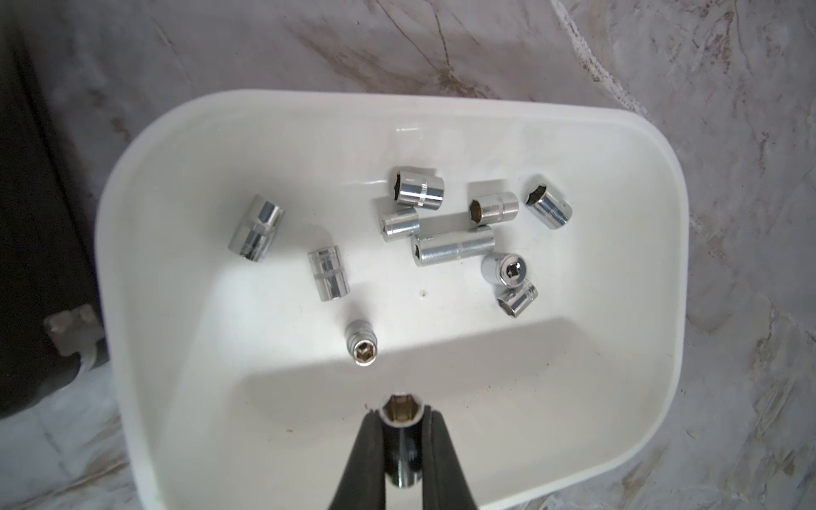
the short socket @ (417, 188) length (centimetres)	2.7
